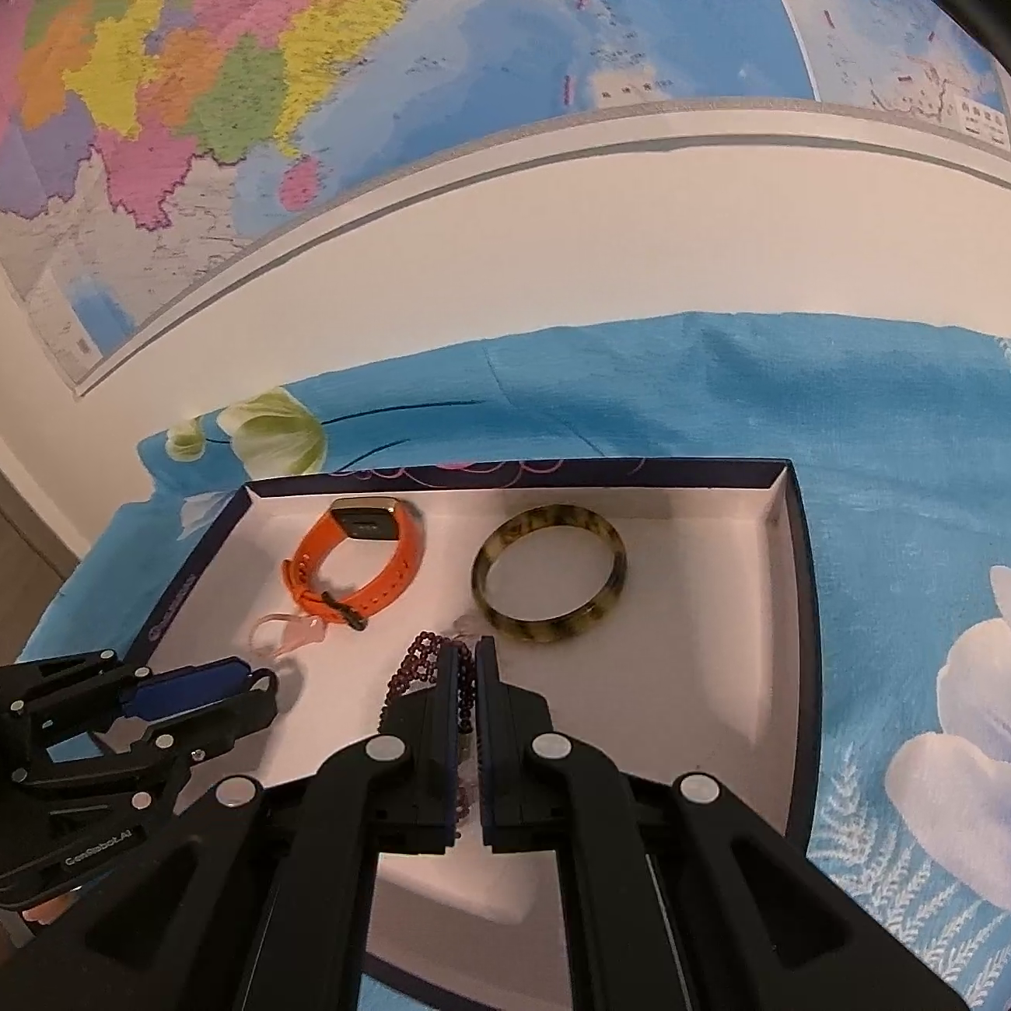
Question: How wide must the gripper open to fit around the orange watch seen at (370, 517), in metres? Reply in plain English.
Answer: I'd say 0.065 m.

